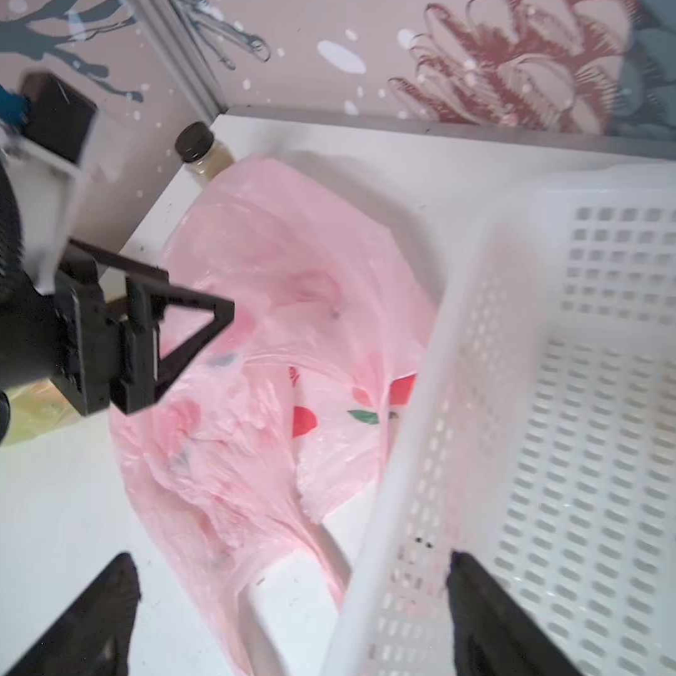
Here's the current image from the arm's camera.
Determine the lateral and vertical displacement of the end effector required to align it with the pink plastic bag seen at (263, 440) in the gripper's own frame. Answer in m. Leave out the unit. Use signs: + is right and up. (-0.024, -0.156)
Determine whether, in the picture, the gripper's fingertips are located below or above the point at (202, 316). below
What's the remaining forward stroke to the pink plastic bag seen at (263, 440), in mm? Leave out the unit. 229
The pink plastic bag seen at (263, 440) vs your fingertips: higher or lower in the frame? higher
